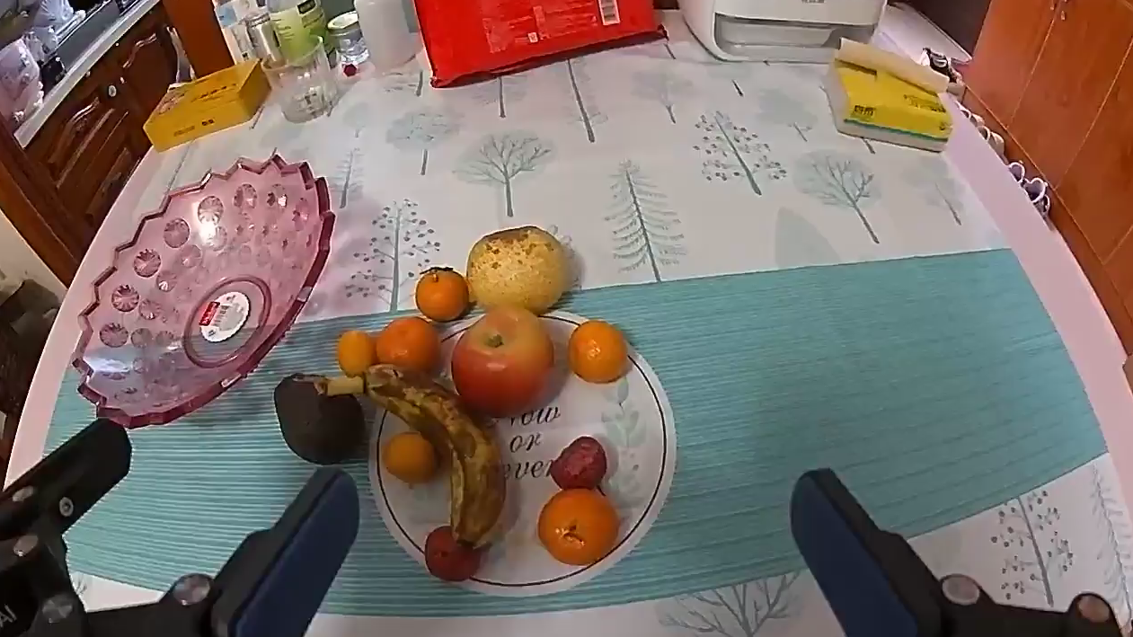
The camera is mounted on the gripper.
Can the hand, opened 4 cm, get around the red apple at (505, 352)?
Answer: nope
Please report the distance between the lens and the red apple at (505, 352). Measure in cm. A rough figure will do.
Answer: 33 cm
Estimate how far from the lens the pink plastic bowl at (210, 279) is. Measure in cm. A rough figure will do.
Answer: 44 cm
